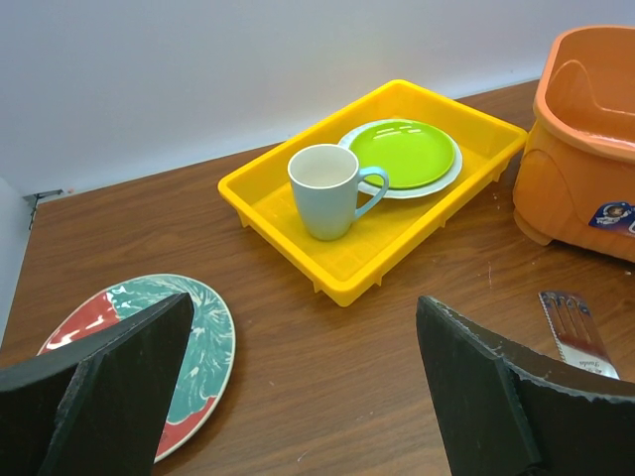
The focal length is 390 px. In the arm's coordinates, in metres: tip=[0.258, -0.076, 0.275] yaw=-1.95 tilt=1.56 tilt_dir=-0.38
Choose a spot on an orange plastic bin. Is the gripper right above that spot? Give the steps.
Orange plastic bin: at (573, 190)
Going straight down, the gripper lands at: (339, 461)
Error right in the image ≈ 0.257 m
Error up in the image ≈ 0.220 m
Image right, in the arm's axes = (cos(yaw), sin(yaw)) = (cos(-1.95), sin(-1.95)) = (-0.370, -0.929)
Image up, in the arm's axes = (-sin(yaw), cos(yaw)) = (0.929, -0.370)
Move = error right × image right + error up × image up = 0.257 × (-0.370, -0.929) + 0.220 × (0.929, -0.370) = (0.109, -0.320) m
Target = tip + move = (0.258, -0.076) + (0.109, -0.320) = (0.367, -0.396) m
Length of the move = √(0.109² + (-0.320)²) = 0.338 m
Lined up (within 0.02 m)? 0.338 ≥ 0.02, so no
